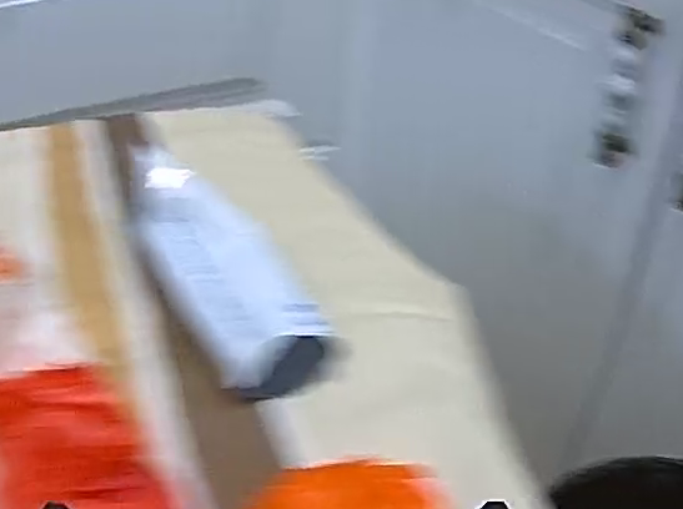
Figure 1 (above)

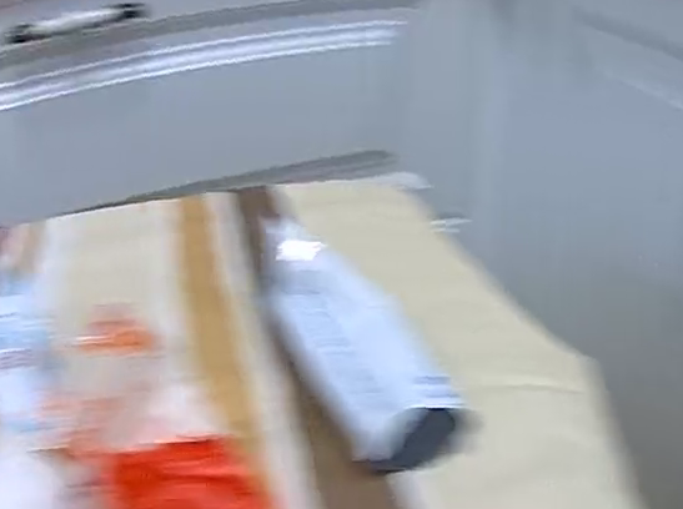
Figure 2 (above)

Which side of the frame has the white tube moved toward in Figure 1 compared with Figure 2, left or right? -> left
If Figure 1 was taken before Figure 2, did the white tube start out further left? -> yes
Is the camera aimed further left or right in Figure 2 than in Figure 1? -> left
